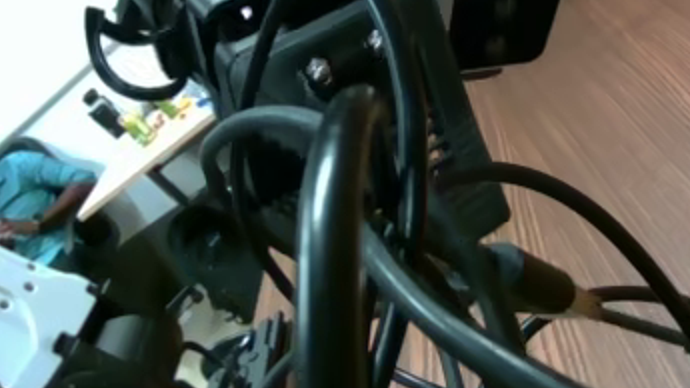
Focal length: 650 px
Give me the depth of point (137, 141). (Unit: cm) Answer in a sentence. Along the camera's viewing axis, point (137, 141) is 239.3 cm out.
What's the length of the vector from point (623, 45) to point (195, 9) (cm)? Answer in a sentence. Point (623, 45) and point (195, 9) sit about 46.4 cm from each other.
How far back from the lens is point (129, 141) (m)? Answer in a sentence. Point (129, 141) appears at a camera distance of 2.488 m.
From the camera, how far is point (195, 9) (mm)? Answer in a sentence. The camera is separated from point (195, 9) by 185 mm.
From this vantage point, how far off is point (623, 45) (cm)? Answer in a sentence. In this image, the depth of point (623, 45) is roughly 54.8 cm.
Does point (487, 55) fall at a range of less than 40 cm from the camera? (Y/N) Y
